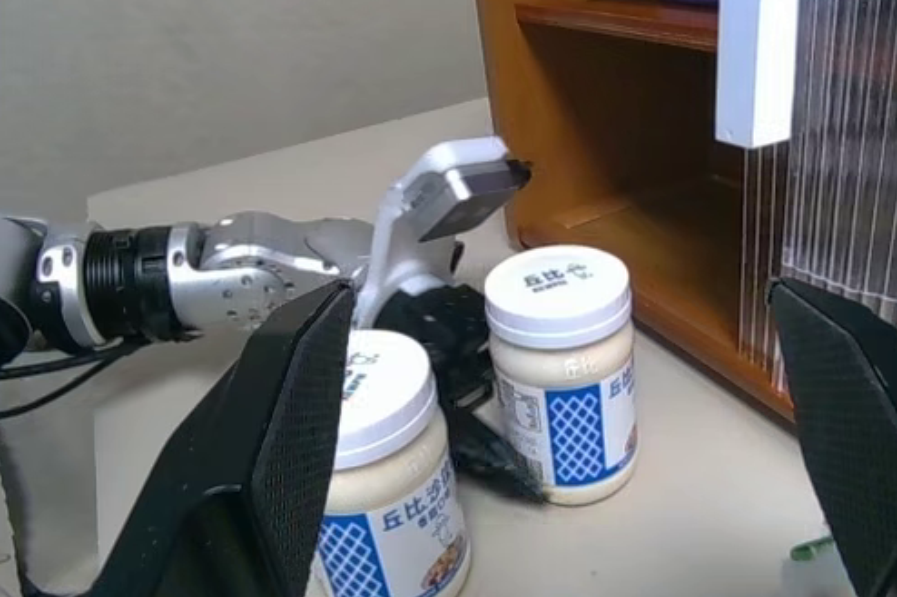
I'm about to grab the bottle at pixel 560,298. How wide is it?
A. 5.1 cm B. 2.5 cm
A. 5.1 cm
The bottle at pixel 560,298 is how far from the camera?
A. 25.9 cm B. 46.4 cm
A. 25.9 cm
